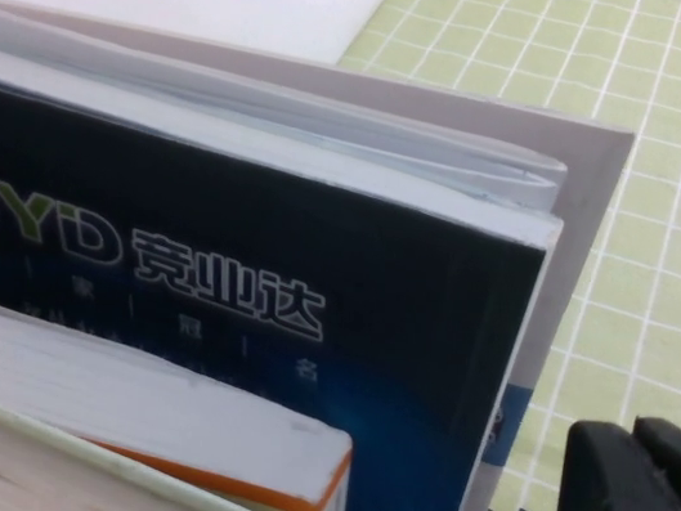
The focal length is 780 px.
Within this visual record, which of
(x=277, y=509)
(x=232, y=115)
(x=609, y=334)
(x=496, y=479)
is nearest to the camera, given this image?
(x=277, y=509)

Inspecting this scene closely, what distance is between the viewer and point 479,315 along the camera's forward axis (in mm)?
173

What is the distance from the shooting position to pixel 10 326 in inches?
7.03

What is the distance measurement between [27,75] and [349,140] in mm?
83

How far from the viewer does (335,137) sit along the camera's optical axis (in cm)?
18.7

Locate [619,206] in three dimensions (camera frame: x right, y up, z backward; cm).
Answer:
(21.9, 3.8, -62.5)

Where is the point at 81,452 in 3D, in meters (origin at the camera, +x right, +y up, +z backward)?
(-0.051, -0.039, -0.153)

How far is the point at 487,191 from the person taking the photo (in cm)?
17.0

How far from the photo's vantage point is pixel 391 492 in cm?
22.6

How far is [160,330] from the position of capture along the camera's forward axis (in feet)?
0.740

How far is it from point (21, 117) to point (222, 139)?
5.6 centimetres

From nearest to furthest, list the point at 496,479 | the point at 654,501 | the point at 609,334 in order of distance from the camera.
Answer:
the point at 654,501 < the point at 496,479 < the point at 609,334

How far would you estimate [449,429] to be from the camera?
0.659ft

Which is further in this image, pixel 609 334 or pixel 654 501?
pixel 609 334

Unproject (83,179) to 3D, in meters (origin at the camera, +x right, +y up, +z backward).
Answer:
(-0.066, 0.019, -0.201)

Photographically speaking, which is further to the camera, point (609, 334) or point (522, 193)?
point (609, 334)

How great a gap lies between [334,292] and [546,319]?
2.92 inches

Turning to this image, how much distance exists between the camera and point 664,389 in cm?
50.3

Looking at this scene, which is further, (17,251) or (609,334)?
(609,334)

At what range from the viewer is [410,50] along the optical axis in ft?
2.568

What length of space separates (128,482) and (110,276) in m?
0.082

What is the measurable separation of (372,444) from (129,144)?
0.338 feet

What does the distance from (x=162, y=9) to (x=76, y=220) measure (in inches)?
10.56
